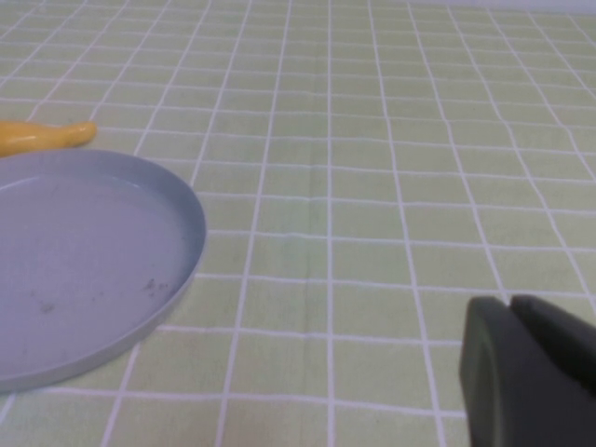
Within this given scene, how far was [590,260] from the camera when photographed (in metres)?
0.368

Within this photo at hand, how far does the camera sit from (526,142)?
492 mm

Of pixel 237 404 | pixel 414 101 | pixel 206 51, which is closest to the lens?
pixel 237 404

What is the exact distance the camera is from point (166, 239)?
0.358 m

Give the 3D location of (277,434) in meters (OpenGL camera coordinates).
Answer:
(-0.009, -0.091, -0.259)

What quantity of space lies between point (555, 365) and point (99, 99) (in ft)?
1.704

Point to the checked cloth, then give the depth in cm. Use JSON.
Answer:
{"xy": [372, 140], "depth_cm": 48.7}

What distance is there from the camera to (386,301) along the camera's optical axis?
331 mm

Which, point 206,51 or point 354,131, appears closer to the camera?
point 354,131

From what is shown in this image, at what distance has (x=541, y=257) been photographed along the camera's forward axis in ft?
1.207

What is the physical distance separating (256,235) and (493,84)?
355 mm

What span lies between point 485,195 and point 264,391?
24.0cm

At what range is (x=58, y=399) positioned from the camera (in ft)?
0.885

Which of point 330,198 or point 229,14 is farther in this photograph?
point 229,14

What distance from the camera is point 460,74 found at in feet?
1.998

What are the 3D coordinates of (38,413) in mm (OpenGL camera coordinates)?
(-119, -82, -263)

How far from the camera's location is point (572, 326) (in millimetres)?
100

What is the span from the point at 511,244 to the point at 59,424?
289mm
